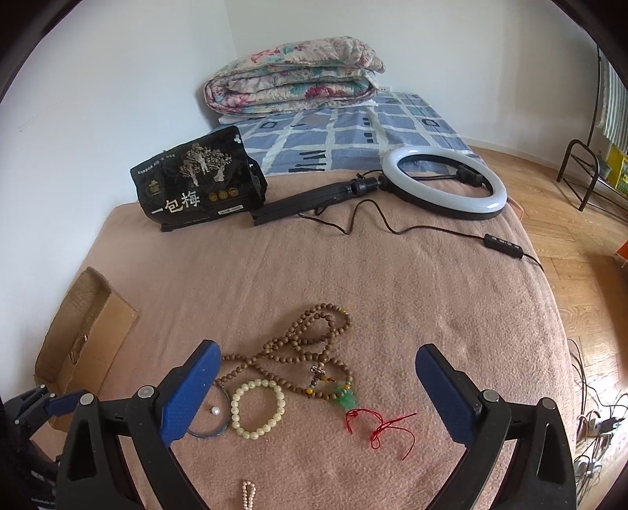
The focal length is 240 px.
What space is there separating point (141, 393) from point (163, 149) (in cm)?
93.8

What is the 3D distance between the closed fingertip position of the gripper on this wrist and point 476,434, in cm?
9.4

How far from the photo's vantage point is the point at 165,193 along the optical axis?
0.35 metres

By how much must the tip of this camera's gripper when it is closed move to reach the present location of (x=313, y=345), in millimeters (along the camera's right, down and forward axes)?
(-4, 38, 111)

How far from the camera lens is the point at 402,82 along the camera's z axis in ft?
3.23

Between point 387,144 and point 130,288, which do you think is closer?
point 130,288

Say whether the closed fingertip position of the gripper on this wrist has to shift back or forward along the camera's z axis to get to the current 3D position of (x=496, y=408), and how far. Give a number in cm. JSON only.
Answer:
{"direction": "back", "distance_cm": 7.5}

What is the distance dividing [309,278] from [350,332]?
0.09 m

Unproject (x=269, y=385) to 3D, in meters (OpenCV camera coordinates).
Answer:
(-0.045, 0.110, 0.215)

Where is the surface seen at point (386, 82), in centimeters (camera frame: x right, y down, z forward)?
(39.6, -107.5, 100.7)

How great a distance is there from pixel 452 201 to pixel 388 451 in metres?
0.33

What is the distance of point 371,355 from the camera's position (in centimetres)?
22.5

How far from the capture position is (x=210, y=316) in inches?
10.96

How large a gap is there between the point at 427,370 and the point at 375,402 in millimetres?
125

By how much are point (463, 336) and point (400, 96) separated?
1241 millimetres

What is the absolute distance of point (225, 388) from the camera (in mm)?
220

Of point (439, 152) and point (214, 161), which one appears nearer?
point (214, 161)

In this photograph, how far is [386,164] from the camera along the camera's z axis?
0.40m

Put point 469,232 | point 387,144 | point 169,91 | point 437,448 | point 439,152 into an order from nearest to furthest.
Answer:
point 437,448 → point 469,232 → point 439,152 → point 387,144 → point 169,91

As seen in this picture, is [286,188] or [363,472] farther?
[286,188]

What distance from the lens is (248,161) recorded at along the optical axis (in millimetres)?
333

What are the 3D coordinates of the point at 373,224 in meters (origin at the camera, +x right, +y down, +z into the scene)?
(0.083, -0.070, 0.338)

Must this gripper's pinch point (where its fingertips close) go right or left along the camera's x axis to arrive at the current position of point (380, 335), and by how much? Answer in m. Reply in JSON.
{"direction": "right", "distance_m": 0.065}

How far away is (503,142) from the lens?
3.505 ft

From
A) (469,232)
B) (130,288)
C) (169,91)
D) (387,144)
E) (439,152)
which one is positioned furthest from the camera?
(169,91)

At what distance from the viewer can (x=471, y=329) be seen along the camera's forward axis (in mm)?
219

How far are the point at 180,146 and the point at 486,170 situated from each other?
57.2 centimetres
